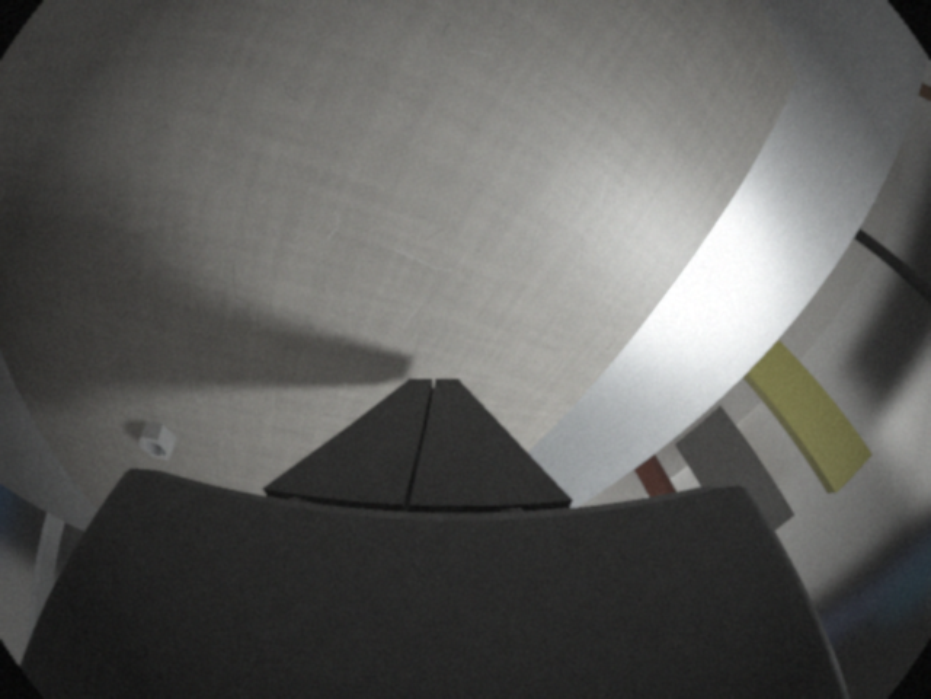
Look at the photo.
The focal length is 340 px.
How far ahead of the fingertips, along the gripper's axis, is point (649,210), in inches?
0.5 in.

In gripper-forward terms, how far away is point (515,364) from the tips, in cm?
1.6 cm.

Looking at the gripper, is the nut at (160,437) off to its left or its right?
Left.

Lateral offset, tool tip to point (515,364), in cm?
Right: 2.9 cm.

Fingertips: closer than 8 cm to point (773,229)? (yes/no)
No.

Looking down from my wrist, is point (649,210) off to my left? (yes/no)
No.

